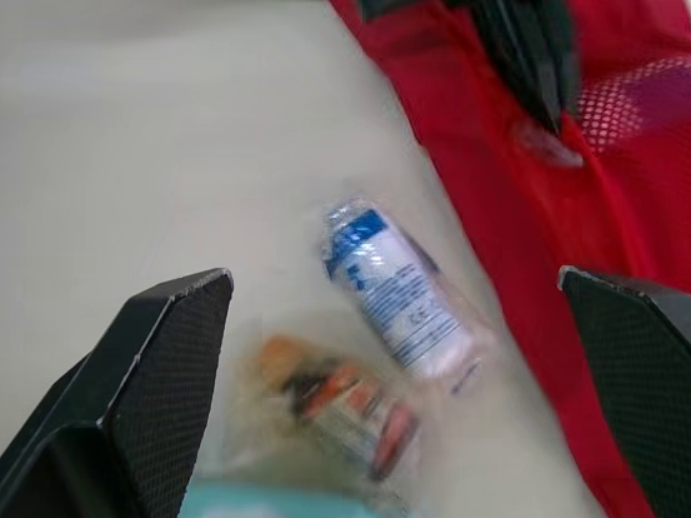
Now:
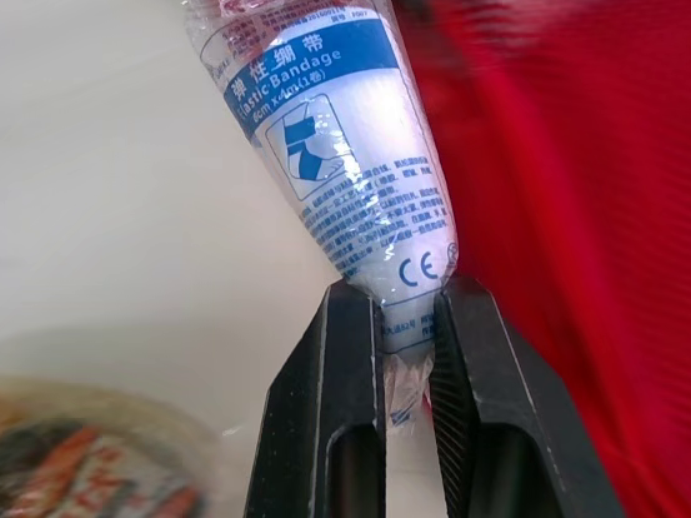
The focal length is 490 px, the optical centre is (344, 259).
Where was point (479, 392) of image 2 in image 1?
on the gripper
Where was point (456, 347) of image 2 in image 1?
on the gripper
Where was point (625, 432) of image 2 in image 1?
hidden
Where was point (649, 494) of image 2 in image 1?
hidden
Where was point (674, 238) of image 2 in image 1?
out of view
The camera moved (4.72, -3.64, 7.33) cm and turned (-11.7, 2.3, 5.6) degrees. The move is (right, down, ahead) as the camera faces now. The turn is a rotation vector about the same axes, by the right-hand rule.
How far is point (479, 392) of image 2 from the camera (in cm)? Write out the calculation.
Same point in image 1: it moves with the camera, so can't triangulate
Depth by eye ≈ 6.0 cm
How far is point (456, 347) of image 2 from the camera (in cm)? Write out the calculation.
Same point in image 1: it moves with the camera, so can't triangulate
Depth by eye ≈ 6.7 cm
